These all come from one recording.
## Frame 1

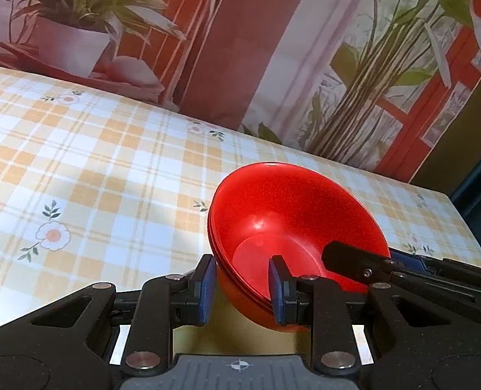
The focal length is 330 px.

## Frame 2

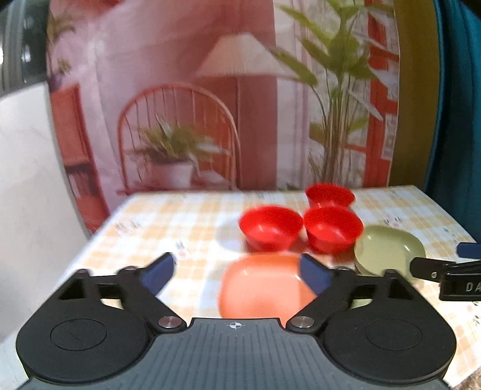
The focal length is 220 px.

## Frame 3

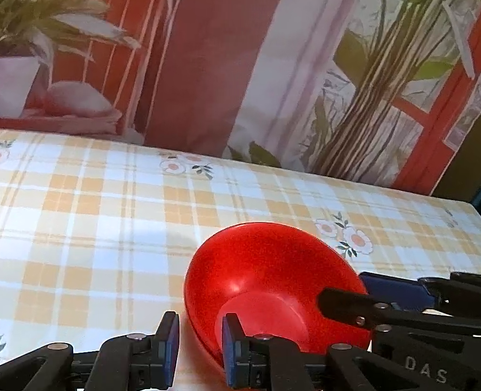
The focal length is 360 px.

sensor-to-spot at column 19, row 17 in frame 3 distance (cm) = 32.0
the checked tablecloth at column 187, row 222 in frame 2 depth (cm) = 51.1
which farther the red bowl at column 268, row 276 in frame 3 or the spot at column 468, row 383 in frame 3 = red bowl at column 268, row 276 in frame 3
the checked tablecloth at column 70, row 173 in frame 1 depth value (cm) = 31.1
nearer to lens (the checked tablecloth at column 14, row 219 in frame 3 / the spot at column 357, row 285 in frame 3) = spot at column 357, row 285 in frame 3
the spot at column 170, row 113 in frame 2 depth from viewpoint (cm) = 61.9
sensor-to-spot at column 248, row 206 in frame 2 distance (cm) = 56.0
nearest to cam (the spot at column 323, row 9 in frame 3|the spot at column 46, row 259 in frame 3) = spot at column 46, row 259 in frame 3
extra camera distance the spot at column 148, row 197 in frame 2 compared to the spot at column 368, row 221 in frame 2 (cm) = 17.4
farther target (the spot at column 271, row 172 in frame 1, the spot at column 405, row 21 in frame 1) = spot at column 405, row 21 in frame 1
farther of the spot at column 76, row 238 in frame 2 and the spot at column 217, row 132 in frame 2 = spot at column 76, row 238 in frame 2
